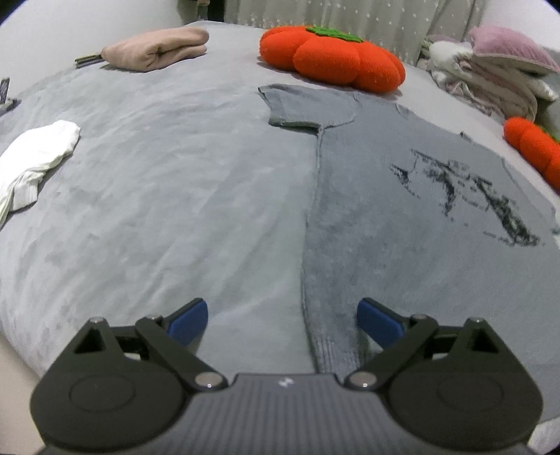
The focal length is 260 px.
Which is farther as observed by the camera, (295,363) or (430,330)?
(295,363)

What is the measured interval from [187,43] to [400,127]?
562 millimetres

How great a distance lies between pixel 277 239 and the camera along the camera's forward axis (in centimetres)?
19.7

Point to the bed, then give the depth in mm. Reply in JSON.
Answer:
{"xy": [157, 196], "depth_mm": 209}

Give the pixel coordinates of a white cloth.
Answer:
(35, 157)

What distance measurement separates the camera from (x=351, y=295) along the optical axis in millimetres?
173

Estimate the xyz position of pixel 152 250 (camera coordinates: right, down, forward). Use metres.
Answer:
(-0.098, 0.008, 0.174)

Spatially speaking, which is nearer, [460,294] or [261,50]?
[460,294]

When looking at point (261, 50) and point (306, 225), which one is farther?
point (261, 50)

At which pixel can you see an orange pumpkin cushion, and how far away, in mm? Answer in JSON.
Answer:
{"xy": [332, 57], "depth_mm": 427}

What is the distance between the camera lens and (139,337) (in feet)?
0.25

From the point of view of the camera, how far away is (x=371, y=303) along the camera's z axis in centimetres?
12.8

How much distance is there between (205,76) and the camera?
0.43 meters

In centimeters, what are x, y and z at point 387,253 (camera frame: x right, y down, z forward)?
(8.3, 1.2, 20.3)

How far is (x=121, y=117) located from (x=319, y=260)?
346mm

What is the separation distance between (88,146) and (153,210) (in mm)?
177

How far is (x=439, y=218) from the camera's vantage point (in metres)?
0.24

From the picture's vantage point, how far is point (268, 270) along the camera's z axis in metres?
0.18

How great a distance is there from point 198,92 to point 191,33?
0.34m

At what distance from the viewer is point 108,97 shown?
0.35 metres
